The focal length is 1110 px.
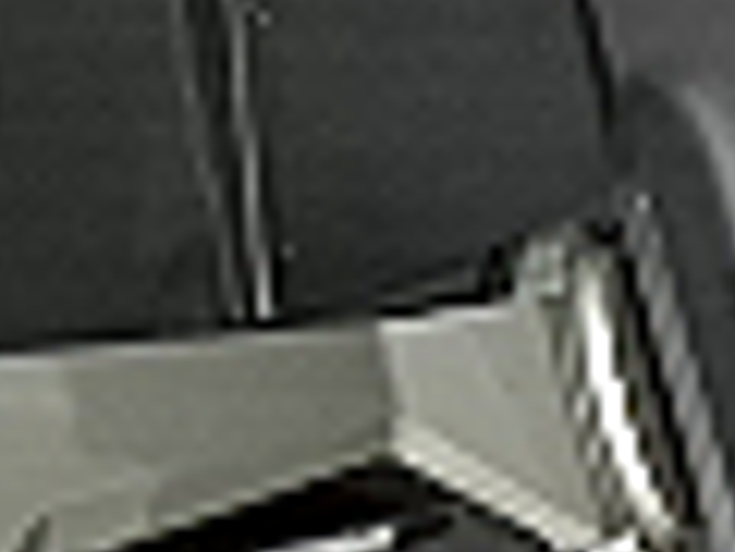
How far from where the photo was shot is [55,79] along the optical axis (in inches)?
22.16

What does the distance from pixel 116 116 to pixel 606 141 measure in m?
0.249

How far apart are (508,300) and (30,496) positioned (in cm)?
18.7

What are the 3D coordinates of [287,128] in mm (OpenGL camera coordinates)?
(-35, 68, -521)

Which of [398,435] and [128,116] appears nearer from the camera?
[398,435]

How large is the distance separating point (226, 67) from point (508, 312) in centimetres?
27.1

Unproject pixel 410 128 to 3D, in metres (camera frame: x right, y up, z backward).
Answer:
(0.020, 0.065, -0.490)

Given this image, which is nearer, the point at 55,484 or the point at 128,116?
the point at 55,484

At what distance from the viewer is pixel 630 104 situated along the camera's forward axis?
1.316ft

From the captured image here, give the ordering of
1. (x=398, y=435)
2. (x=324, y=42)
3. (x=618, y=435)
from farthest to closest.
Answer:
(x=324, y=42)
(x=618, y=435)
(x=398, y=435)

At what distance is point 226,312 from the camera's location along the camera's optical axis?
1.674 feet

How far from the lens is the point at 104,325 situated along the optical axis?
0.537 m

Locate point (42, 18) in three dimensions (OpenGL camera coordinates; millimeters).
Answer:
(-156, 126, -568)

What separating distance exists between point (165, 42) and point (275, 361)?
35.8 centimetres

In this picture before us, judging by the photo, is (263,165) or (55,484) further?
(263,165)

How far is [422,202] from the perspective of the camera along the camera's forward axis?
18.97 inches

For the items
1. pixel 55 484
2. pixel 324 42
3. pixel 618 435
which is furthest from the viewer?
pixel 324 42

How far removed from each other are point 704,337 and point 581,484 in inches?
3.12

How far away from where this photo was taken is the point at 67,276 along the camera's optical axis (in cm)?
54.8

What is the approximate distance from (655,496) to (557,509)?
51 mm

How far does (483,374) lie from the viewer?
0.285 meters

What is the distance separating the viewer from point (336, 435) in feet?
0.752

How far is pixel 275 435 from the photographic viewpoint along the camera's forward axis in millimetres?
214
